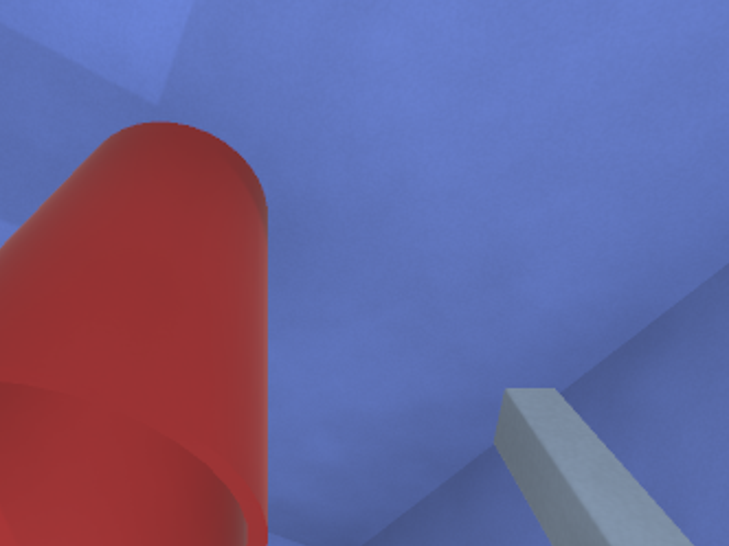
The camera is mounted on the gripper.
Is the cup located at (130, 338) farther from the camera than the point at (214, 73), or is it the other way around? point at (214, 73)
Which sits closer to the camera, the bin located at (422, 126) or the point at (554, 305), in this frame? bin located at (422, 126)
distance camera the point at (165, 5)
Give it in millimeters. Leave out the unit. 125
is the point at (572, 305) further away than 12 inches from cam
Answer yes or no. No.
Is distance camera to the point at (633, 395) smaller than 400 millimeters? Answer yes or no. Yes.
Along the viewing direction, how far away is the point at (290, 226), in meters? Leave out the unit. 0.158
